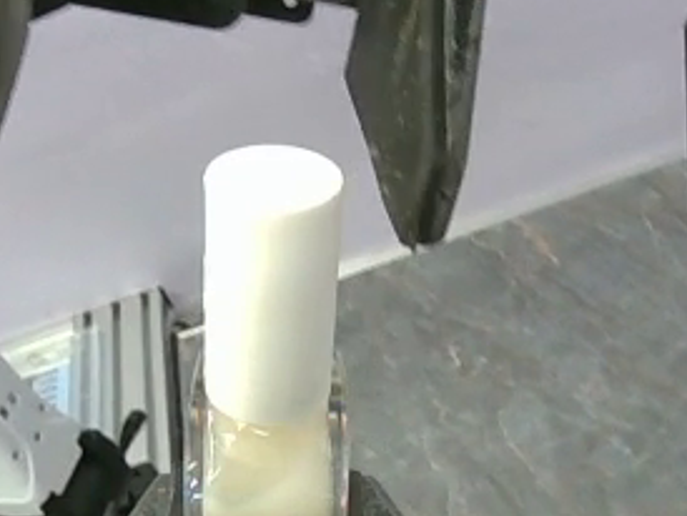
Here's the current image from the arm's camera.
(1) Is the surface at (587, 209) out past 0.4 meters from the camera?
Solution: yep
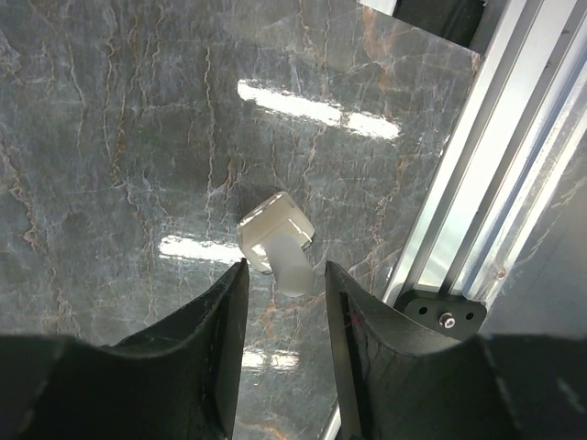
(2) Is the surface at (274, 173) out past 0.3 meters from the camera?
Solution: nope
